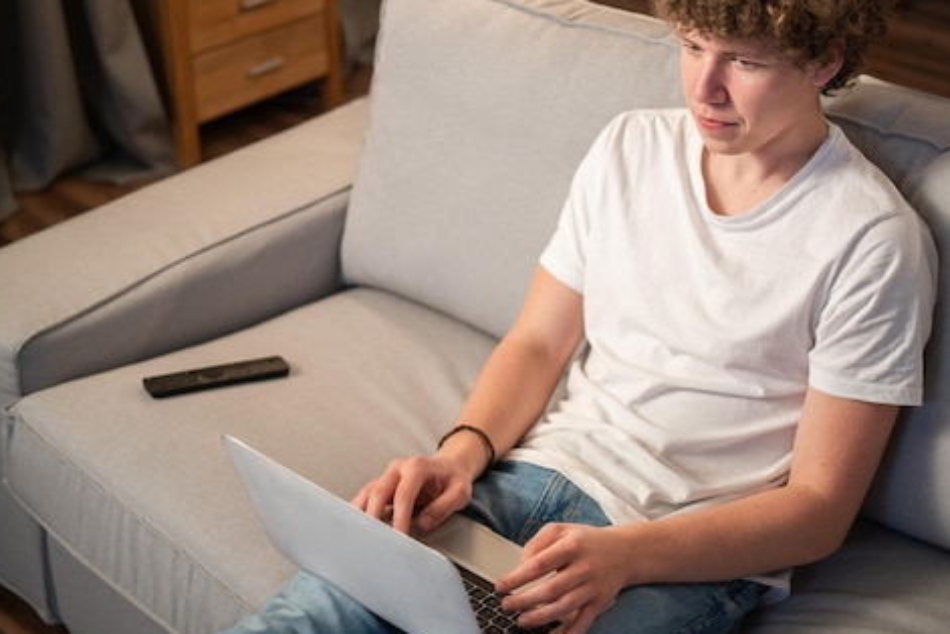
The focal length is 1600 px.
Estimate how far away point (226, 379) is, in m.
1.952
